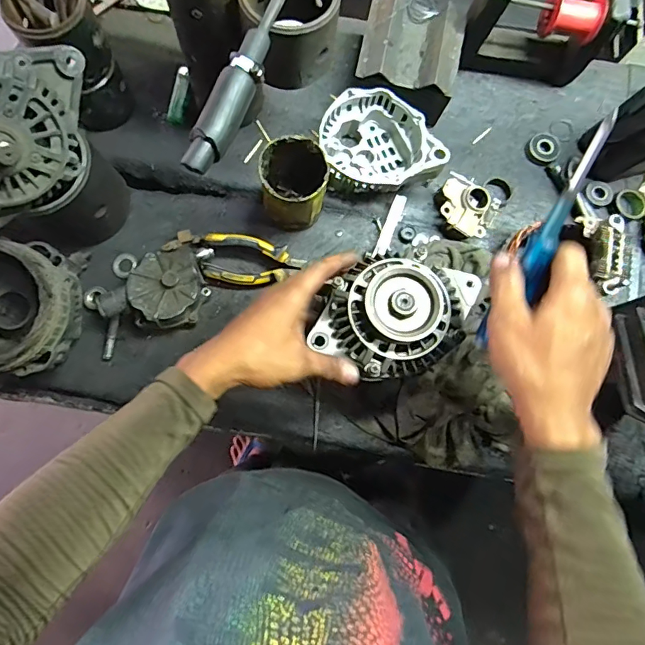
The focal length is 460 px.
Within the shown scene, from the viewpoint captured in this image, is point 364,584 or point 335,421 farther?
point 335,421

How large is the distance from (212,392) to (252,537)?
0.370ft

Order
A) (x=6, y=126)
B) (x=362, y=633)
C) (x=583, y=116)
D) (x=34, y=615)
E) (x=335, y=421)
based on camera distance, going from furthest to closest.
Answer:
(x=583, y=116), (x=335, y=421), (x=6, y=126), (x=34, y=615), (x=362, y=633)

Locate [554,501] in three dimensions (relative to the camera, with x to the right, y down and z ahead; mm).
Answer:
(147, 112, 314)

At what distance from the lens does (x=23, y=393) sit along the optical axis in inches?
22.30

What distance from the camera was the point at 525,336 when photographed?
32.8 cm

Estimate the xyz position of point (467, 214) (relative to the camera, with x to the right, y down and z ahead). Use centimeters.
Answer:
(17.9, -13.6, 56.9)

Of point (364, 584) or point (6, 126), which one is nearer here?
point (364, 584)

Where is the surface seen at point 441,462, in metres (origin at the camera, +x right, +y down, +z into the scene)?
(0.134, 0.155, 0.552)

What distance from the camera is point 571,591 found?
0.303 meters

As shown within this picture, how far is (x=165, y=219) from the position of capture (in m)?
0.575

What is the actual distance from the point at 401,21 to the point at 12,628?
681 millimetres

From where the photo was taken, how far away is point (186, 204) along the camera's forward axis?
583 millimetres

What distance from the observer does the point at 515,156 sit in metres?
0.616

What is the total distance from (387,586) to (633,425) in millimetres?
392

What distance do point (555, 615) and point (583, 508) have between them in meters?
0.066

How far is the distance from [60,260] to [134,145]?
19.2 centimetres

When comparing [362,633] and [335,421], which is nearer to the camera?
[362,633]

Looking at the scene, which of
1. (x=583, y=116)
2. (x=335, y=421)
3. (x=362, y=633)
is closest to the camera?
(x=362, y=633)

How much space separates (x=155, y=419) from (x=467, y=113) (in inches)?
21.72

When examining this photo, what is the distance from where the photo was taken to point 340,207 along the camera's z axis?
59.3 cm

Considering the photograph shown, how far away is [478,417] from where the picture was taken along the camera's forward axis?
551mm

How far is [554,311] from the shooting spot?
32.7 centimetres
